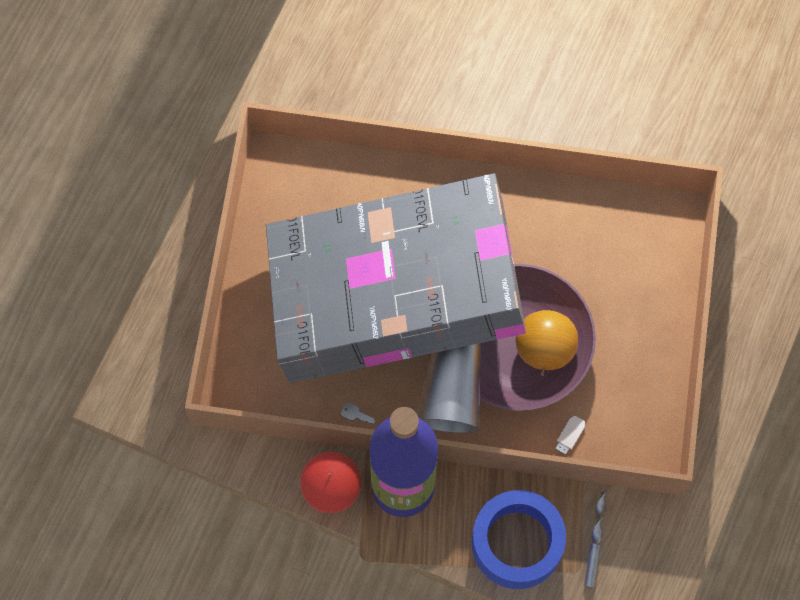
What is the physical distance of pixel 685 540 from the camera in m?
2.237

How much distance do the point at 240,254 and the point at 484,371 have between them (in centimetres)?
34.0

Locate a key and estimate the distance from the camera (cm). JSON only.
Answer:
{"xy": [355, 414], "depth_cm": 228.0}

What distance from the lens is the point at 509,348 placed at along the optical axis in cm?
230.6

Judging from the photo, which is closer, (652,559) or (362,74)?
(652,559)

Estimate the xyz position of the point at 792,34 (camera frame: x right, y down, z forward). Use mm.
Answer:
(513, -347, 2454)

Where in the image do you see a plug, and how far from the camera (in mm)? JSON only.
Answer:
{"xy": [570, 434], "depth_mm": 2267}

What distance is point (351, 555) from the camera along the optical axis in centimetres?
297.8

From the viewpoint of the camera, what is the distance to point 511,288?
2.150 meters

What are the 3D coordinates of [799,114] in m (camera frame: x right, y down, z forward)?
(0.515, -0.239, 2.417)

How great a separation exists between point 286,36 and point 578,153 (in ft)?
1.390

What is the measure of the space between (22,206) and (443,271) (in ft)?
3.963

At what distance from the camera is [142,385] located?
7.536ft

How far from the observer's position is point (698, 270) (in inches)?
92.30

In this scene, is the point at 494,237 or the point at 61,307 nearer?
the point at 494,237

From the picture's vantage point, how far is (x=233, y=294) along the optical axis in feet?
7.652

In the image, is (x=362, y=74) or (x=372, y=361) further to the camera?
(x=362, y=74)

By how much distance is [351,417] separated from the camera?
2.279 meters

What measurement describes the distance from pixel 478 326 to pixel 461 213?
0.150 m
